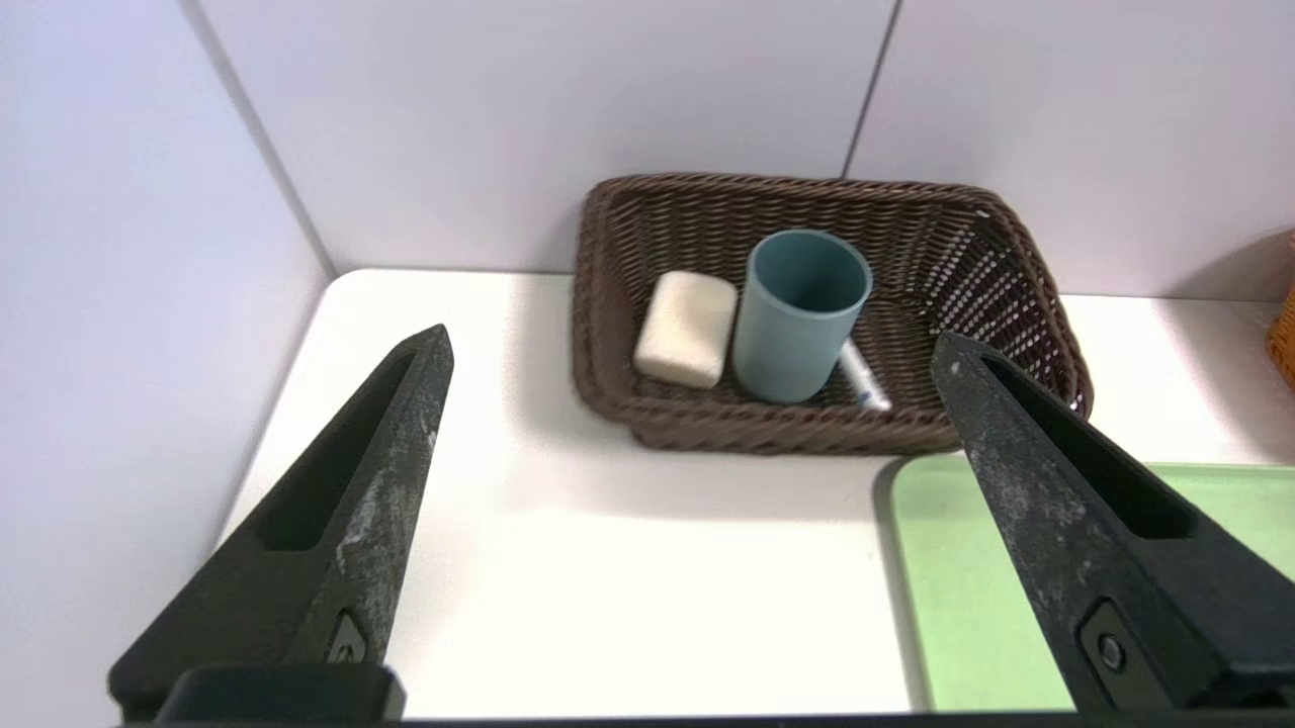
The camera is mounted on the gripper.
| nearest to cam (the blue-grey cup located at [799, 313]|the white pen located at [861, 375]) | the blue-grey cup |
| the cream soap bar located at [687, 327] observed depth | 46.2 cm |
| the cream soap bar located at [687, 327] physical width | 6.1 cm |
